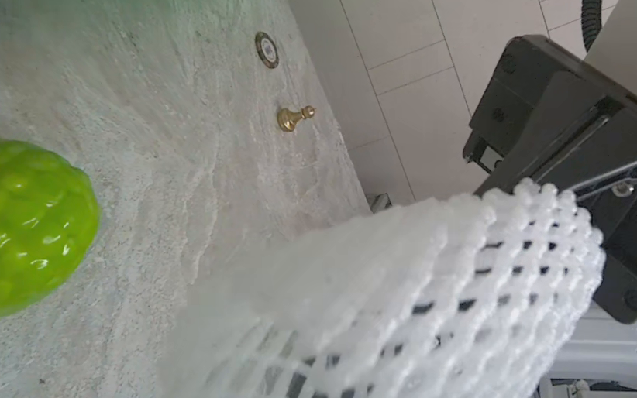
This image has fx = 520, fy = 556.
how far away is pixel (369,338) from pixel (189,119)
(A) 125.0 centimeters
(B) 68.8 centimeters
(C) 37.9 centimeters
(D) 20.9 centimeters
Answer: (C)
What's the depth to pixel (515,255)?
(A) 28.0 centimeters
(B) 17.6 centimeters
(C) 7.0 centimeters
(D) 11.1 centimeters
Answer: (D)
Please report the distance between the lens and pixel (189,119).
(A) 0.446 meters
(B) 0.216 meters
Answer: (A)
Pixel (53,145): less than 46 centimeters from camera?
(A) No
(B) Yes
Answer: (B)
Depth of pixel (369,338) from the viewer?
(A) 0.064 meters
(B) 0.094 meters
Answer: (B)
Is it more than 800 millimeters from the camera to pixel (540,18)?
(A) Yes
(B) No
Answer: (B)
